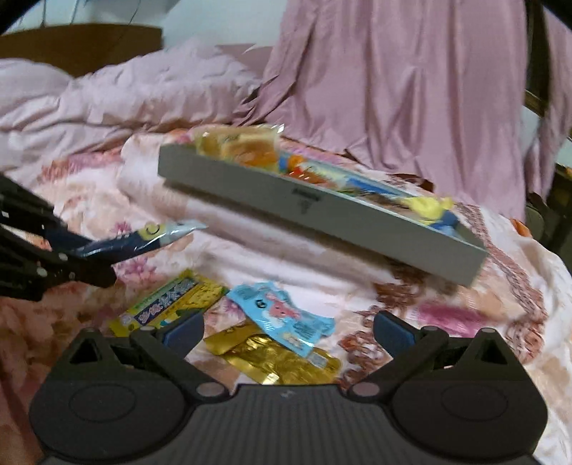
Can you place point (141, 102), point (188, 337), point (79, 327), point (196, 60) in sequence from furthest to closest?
point (196, 60), point (141, 102), point (79, 327), point (188, 337)

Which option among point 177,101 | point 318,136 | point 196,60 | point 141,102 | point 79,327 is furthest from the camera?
point 196,60

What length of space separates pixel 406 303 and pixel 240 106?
94.0cm

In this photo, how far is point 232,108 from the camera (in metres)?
0.875

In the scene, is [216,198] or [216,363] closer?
[216,363]

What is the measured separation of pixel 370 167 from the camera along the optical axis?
0.754 metres

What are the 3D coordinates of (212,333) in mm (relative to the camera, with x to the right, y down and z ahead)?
(-63, 70, 205)

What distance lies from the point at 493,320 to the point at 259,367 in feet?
0.816

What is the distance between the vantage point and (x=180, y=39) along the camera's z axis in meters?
1.188

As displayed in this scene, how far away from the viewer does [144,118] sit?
58.8cm

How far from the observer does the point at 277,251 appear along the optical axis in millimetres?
279

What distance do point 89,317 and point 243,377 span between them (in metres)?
0.146

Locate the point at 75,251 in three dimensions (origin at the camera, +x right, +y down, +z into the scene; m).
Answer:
(-0.137, 0.002, 0.130)

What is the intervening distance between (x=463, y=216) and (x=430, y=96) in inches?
22.52

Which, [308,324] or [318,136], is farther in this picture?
[318,136]

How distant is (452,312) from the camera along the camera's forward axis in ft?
0.754

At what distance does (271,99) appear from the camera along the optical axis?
911mm

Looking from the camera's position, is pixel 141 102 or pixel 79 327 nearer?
pixel 79 327

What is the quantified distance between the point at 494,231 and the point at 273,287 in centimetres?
47.2

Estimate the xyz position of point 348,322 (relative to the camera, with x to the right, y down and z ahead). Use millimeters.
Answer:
(59, 72, 250)

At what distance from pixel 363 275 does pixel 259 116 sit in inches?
33.79

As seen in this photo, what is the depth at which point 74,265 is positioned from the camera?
0.125 m

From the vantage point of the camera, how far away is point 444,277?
0.202 m
